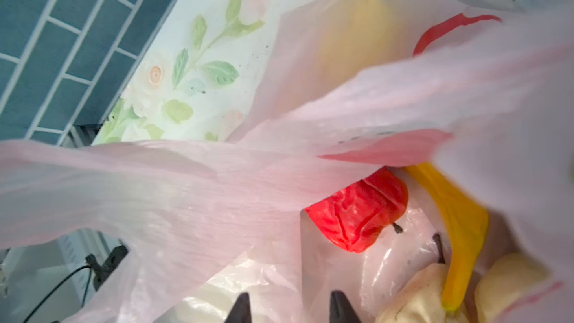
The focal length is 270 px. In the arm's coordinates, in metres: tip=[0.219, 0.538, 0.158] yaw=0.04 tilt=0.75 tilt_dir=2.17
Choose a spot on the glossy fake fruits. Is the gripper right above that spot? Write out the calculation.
Glossy fake fruits: pixel (358, 211)
Going straight down, the gripper lands at: (347, 253)
Gap right in the image ≈ 0.011 m
Gap up in the image ≈ 0.027 m
Image right, in the arm's axes = (cos(yaw), sin(yaw)) = (cos(0.04), sin(0.04)) = (0.999, 0.040)
Image up, in the arm's axes = (-sin(yaw), cos(yaw)) = (-0.040, 0.999)
Move = gap right × image right + gap up × image up = 0.011 × (0.999, 0.040) + 0.027 × (-0.040, 0.999) = (0.010, 0.027) m
New position = tip + move = (0.219, 0.538) + (0.010, 0.027) = (0.229, 0.565) m
Distance to move = √(0.010² + 0.027²) = 0.029 m
Lined up (within 0.02 m)? 0.029 ≥ 0.02, so no
